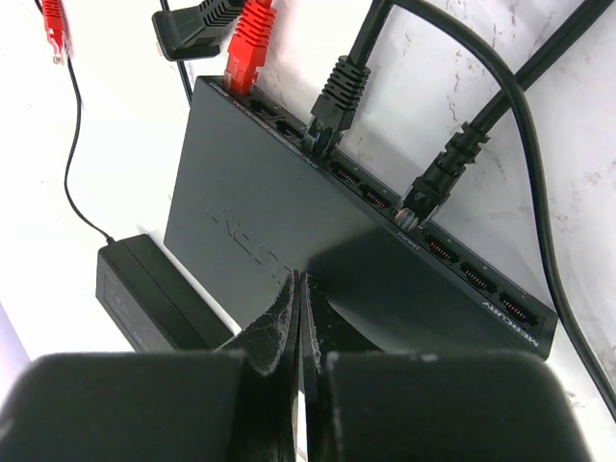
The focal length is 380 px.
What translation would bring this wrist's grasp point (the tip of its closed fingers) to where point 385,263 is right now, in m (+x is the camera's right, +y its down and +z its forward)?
(0.028, -0.010, -0.024)

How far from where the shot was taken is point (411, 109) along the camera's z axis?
12.9cm

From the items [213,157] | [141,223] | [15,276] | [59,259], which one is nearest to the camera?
[213,157]

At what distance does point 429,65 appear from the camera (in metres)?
0.121

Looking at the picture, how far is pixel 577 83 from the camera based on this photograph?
0.099 meters

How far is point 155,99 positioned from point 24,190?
1.093 ft

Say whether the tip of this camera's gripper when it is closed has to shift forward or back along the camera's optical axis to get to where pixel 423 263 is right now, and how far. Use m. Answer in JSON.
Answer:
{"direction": "back", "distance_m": 0.033}

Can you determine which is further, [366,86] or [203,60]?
[203,60]

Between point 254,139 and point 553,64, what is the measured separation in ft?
0.321

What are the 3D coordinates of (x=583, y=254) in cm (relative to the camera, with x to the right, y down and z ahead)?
(8.3, 0.7, 11.1)

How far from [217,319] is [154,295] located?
0.042 meters

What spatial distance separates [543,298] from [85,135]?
1.048ft

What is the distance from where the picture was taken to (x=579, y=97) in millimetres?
100

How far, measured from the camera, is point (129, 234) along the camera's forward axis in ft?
0.984

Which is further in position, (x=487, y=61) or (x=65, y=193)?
(x=65, y=193)

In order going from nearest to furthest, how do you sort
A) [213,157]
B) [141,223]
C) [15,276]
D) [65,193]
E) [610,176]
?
[610,176] < [213,157] < [141,223] < [65,193] < [15,276]

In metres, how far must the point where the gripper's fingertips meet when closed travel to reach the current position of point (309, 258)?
0.011

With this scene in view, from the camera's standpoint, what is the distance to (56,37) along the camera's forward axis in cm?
25.6

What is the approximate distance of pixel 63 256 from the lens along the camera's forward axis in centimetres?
42.8

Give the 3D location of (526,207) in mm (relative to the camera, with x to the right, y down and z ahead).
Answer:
(69, -8, 116)

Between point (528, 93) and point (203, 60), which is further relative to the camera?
point (203, 60)

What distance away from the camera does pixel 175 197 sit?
19.1 cm

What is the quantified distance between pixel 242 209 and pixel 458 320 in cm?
9.5

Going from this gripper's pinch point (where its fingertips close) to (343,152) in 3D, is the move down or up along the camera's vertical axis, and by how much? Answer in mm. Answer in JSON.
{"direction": "up", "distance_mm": 53}

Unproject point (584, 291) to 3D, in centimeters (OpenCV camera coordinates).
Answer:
(8.5, 1.8, 11.4)

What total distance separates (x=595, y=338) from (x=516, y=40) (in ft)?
0.305

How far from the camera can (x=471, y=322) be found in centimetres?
11.2
